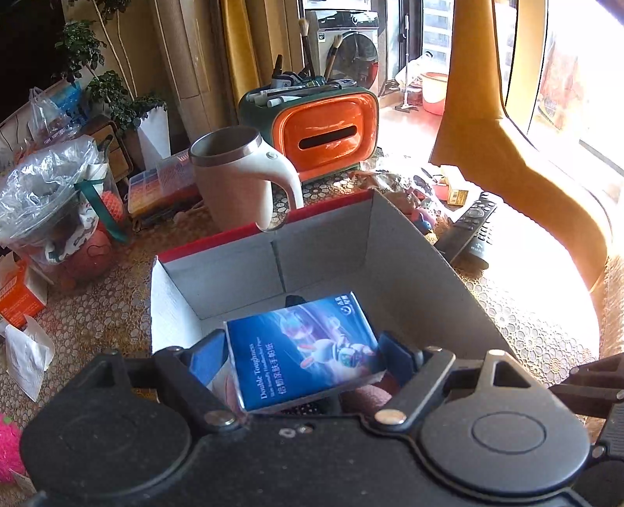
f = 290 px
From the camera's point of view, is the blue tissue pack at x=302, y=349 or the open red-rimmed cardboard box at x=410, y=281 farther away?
the open red-rimmed cardboard box
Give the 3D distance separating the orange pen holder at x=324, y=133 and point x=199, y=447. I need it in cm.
approximately 41.0 centimetres
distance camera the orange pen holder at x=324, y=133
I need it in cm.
approximately 38.7 centimetres
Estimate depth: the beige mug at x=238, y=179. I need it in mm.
approximately 302 millimetres
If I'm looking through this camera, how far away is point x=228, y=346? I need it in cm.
approximately 13.2 centimetres
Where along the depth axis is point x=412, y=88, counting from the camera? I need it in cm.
approximately 202.0 centimetres
